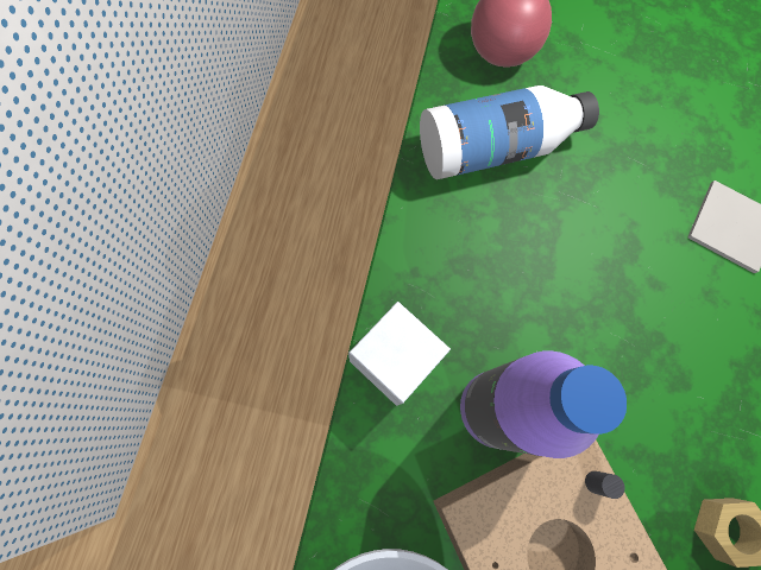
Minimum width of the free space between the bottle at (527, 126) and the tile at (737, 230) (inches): 4.6
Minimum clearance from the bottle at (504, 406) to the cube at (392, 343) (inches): 1.1
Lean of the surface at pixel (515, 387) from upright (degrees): 27
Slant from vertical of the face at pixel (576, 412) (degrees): 90
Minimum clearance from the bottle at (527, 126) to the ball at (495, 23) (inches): 1.3
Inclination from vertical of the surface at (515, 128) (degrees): 57
